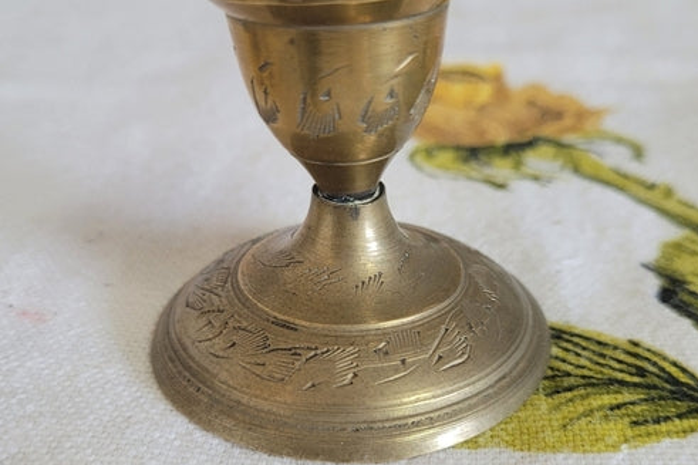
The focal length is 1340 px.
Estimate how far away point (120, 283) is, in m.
0.249
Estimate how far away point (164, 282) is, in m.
0.250
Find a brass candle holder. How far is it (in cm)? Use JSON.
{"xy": [349, 265], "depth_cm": 21.5}
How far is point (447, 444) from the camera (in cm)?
20.1
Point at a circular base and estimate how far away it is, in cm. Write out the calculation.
Pixel: (351, 363)
Edge pixels: (155, 369), (545, 360)
Size in the image = sqrt((545 - 155)^2 + (369 - 360)^2) = 390 px
Actual size ≈ 6.0 cm
Depth = focal length * actual size / size in the image = 1340 * 6.0 / 390 = 20.6 cm
